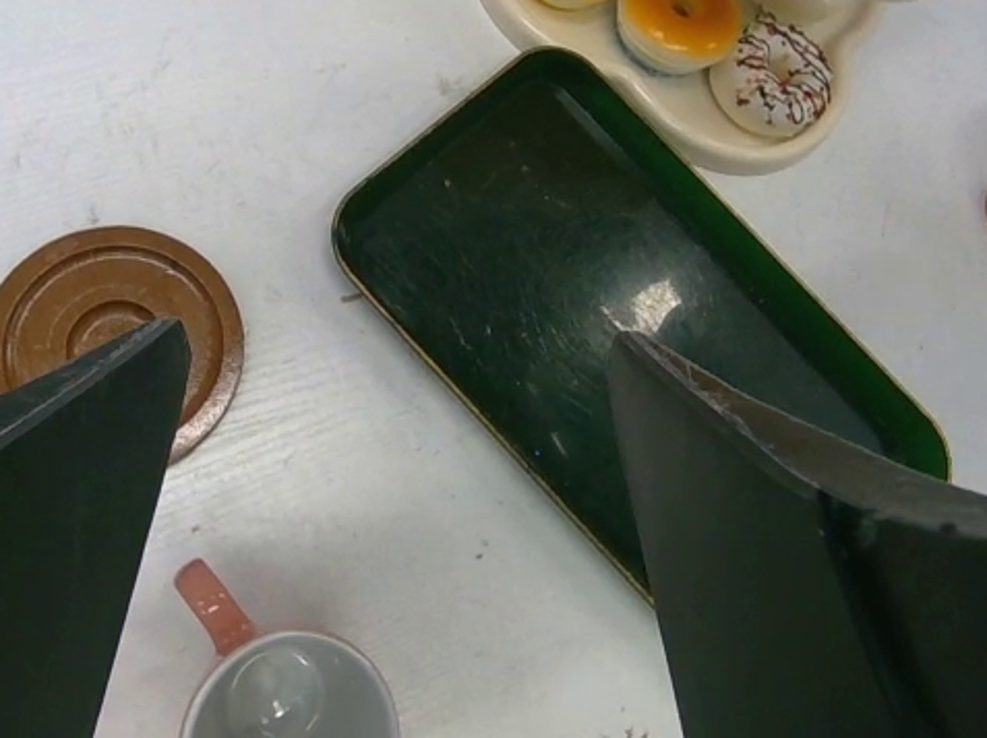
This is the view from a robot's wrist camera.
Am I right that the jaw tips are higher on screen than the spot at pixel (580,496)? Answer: yes
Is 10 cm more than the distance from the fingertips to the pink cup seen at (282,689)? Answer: no
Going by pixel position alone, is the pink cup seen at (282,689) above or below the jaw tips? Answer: below
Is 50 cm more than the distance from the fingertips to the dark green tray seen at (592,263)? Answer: yes
